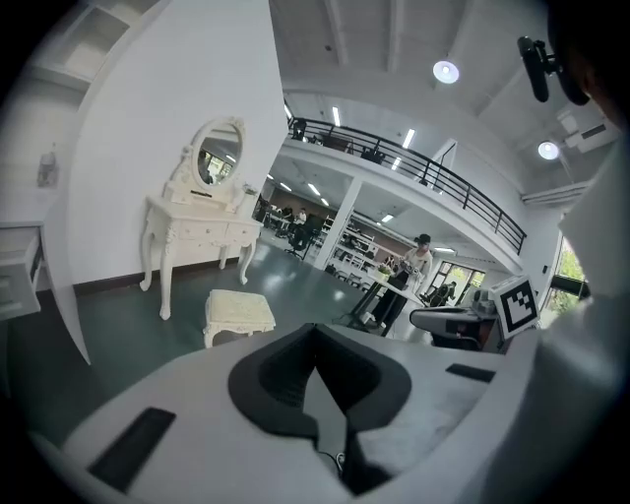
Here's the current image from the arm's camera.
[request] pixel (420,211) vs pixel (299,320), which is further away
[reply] Pixel (420,211).
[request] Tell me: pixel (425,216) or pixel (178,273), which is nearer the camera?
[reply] Pixel (178,273).
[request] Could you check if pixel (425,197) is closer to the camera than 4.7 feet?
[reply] Nope.
